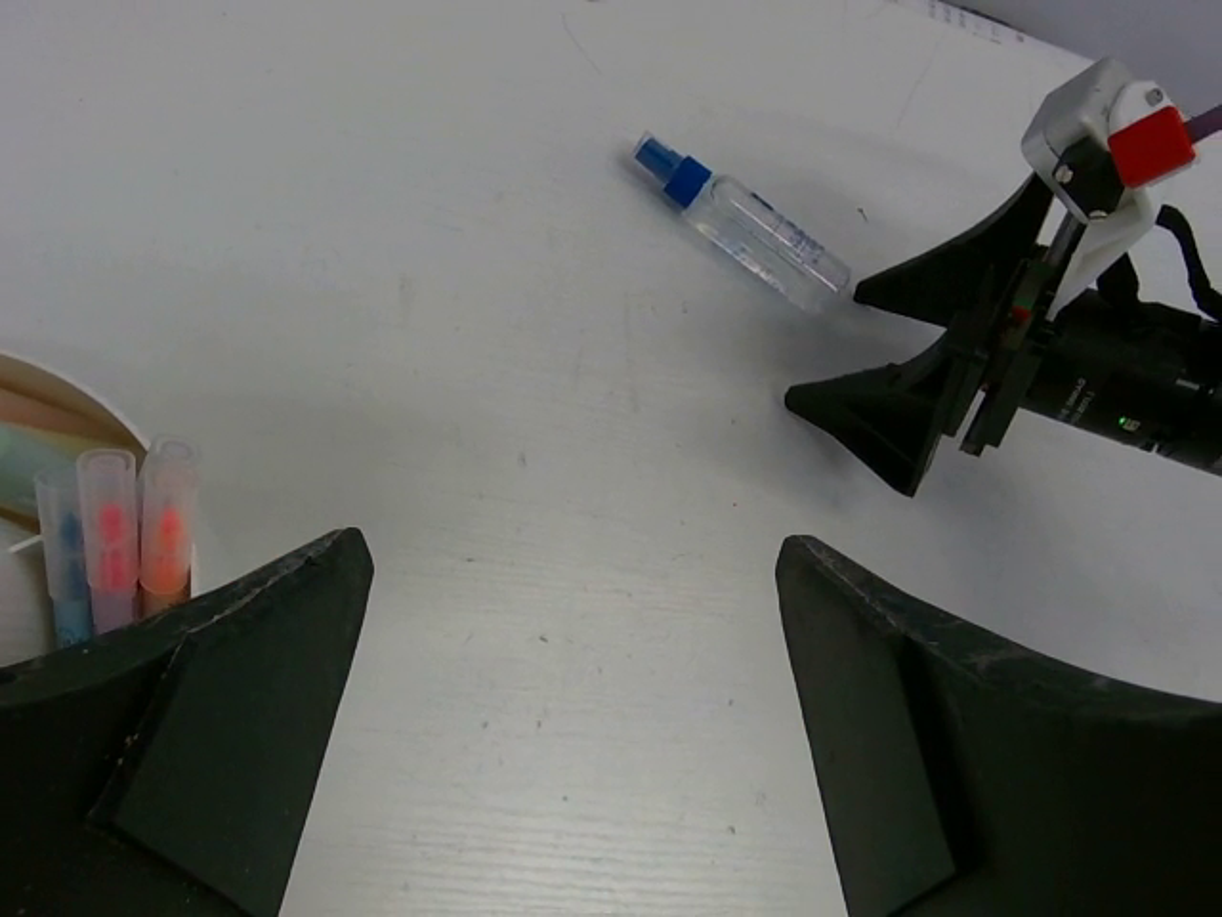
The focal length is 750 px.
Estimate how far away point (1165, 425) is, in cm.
29.6
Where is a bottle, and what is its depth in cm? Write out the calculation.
Position in the image: (753, 232)
Opposite edges: (637, 145), (837, 296)
Size in the image = √((837 - 637)² + (296 - 145)²) = 251 px
True size ≈ 13.1 cm
Distance = focal length · true size / size in the image = 750 · 13.1 / 251 = 39.1 cm
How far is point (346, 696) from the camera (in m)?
0.30
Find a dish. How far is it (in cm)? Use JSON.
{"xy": [75, 394], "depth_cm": 21.5}
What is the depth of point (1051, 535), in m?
0.43
